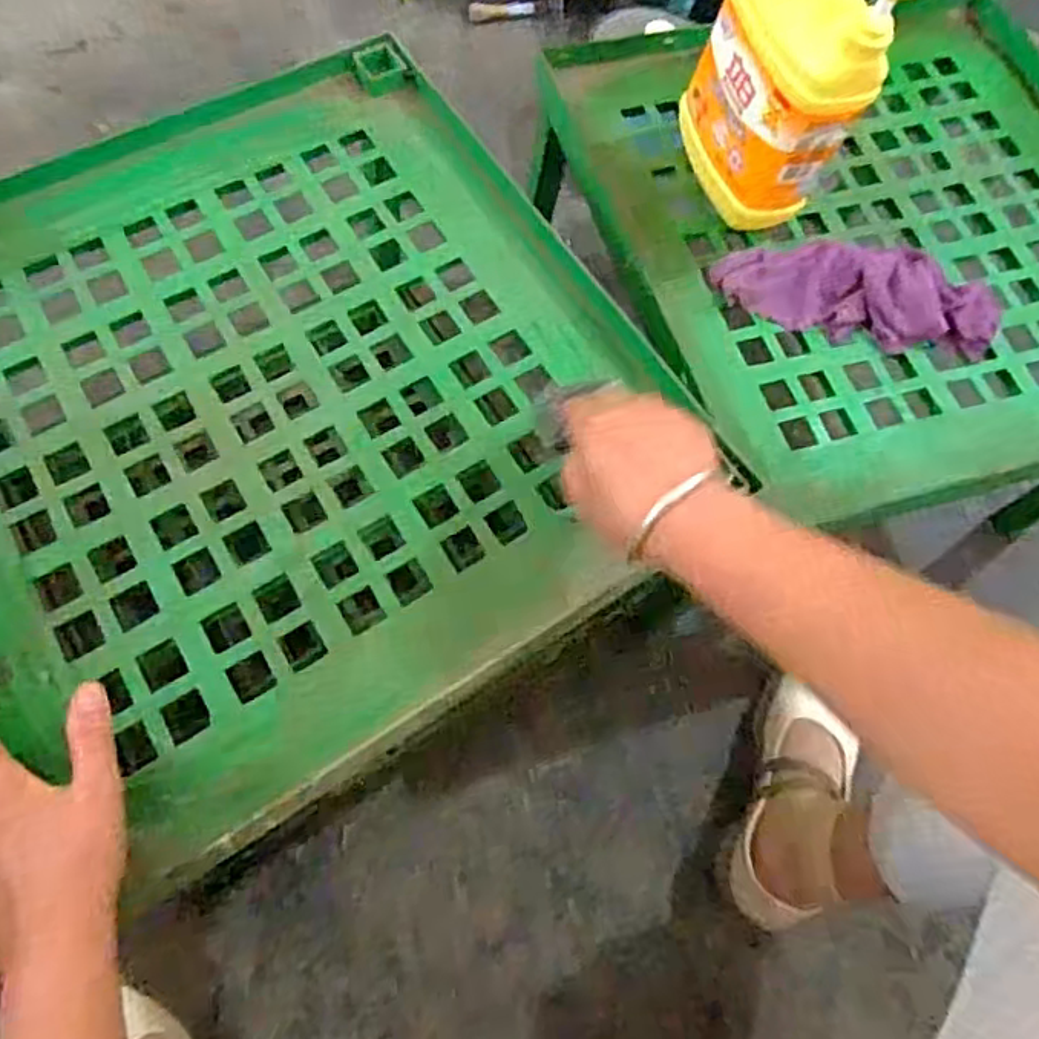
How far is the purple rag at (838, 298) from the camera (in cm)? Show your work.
Opposite edges: (708, 280), (1001, 310)
True span ≈ 24.2 cm
Span in pixels = sqrt((1001 - 708)^2 + (310 - 280)^2) = 295 px
Focal length ≈ 860 px
Distance = focal length * true span / span in pixels = 860 * 24.2 / 295 = 70.5 cm
